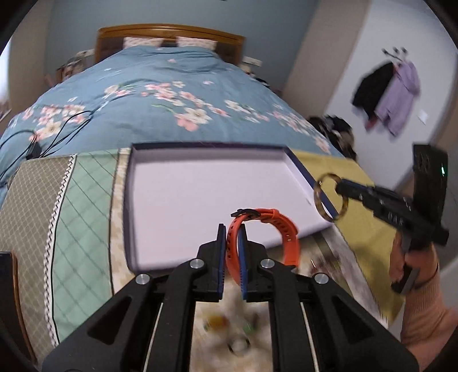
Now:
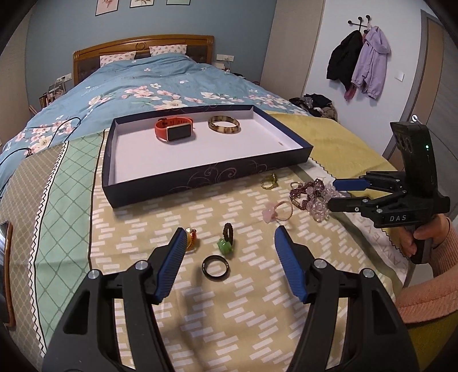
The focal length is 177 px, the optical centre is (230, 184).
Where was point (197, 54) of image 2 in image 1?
[224, 53]
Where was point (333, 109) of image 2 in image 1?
[351, 135]
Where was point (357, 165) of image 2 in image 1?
[371, 226]
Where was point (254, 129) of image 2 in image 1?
[283, 175]
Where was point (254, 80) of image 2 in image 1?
[277, 88]
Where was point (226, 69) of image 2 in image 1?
[251, 73]
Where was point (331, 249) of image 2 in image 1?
hidden
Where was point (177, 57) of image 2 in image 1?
[205, 53]
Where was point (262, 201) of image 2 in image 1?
hidden
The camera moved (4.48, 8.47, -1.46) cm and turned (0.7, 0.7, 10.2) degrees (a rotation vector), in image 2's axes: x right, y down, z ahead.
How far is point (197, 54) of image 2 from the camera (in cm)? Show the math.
Match in image 1: (224, 53)
Lens distortion: too large to triangulate
Estimated depth ≈ 172.1 cm
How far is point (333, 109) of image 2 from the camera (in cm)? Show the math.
Match in image 1: (351, 135)
Lens distortion: too large to triangulate
Estimated depth ≈ 144.9 cm
